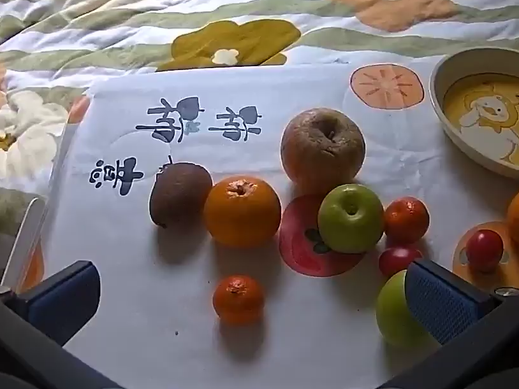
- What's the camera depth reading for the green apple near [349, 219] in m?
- As far as I can tell, the green apple near [349, 219] is 0.342m from the camera.
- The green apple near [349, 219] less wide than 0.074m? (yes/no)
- Yes
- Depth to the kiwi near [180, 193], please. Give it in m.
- From the viewpoint of this photo, the kiwi near [180, 193] is 0.384m away.
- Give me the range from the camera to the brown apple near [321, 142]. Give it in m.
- The brown apple near [321, 142] is at a depth of 0.376m.
